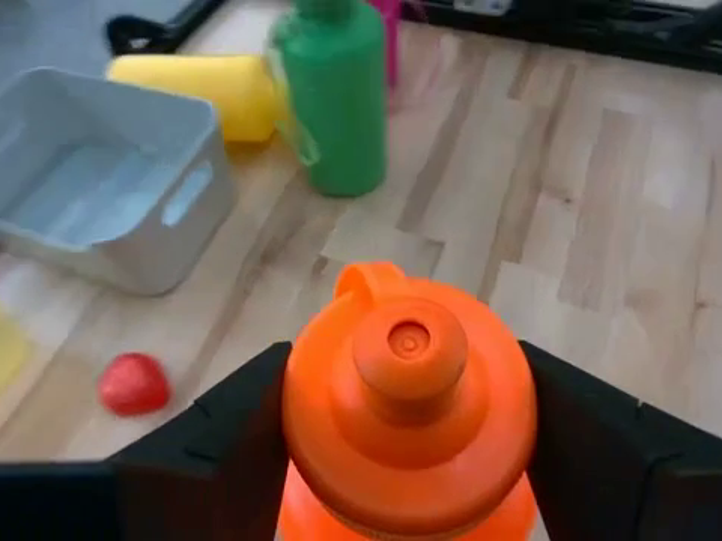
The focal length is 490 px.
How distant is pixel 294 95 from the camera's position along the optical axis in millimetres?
331

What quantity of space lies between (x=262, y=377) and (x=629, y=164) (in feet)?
1.36

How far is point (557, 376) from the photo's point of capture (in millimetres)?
85

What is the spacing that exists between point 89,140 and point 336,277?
0.911ft

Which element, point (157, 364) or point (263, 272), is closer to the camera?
point (157, 364)

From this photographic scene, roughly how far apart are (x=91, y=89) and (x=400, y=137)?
0.857 feet

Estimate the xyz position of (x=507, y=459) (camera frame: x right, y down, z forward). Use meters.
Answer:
(0.024, 0.030, 0.078)

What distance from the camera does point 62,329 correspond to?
354 millimetres

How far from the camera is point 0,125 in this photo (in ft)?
1.28

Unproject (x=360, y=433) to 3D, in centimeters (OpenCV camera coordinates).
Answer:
(0.0, 2.6, 7.7)

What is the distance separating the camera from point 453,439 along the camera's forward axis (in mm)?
77

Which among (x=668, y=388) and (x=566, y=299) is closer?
(x=668, y=388)

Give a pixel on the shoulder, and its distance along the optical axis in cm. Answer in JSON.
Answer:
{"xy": [304, 450], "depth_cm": 7.9}

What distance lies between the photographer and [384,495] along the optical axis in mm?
75

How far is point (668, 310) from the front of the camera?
1.086ft

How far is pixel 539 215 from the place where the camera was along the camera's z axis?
38.3cm

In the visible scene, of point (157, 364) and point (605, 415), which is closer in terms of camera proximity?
point (605, 415)
